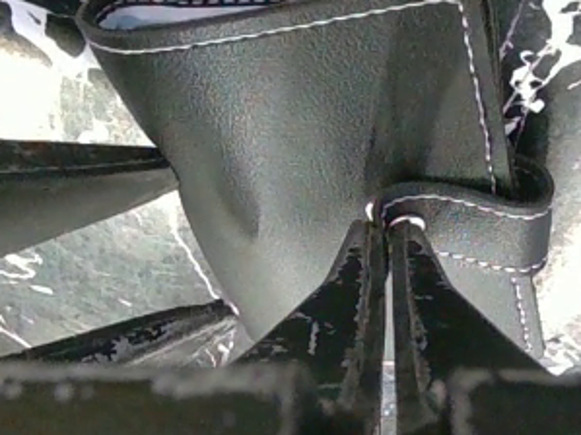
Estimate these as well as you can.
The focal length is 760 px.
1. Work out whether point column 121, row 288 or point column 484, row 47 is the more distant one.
point column 121, row 288
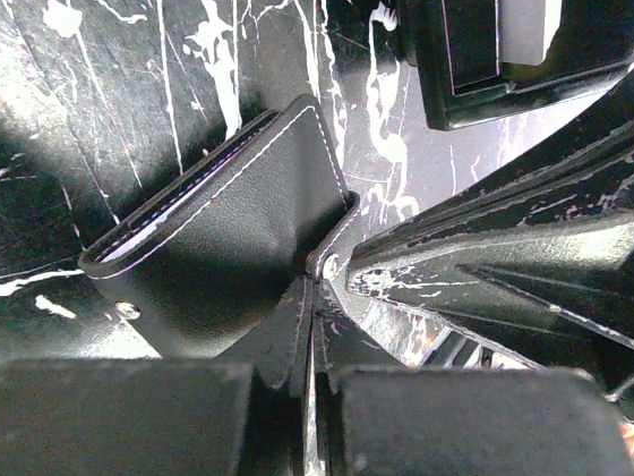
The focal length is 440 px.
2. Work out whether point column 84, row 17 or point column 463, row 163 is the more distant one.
point column 463, row 163
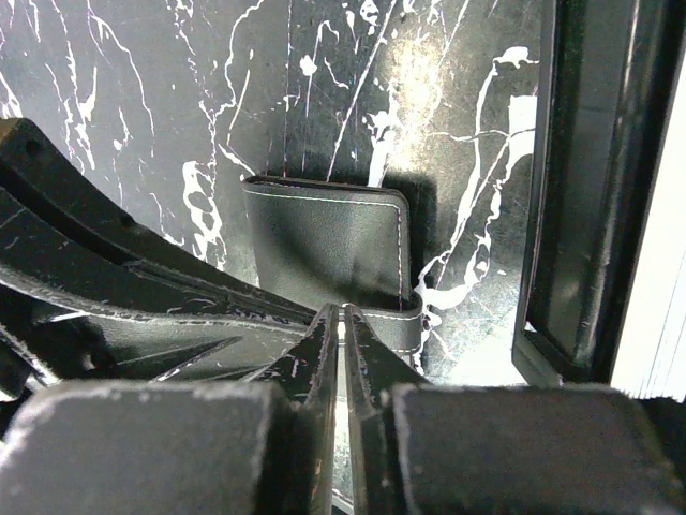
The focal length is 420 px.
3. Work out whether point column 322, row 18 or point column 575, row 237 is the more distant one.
point column 322, row 18
